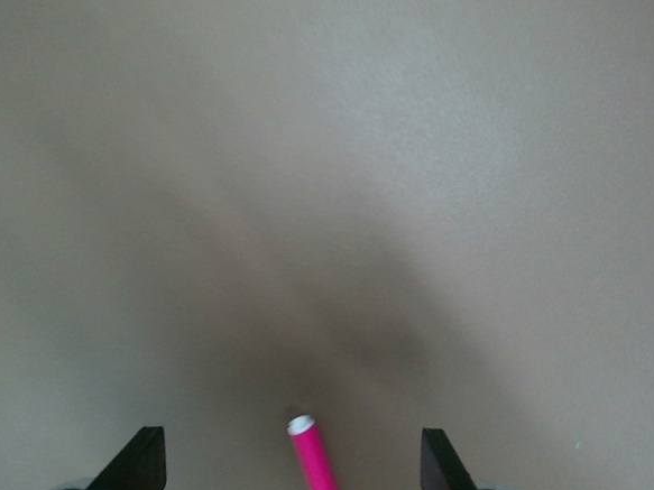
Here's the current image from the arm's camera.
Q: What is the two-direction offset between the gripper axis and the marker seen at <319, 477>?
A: 0.8 cm to the right, then 8.3 cm down
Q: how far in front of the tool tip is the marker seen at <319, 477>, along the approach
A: 11.7 cm
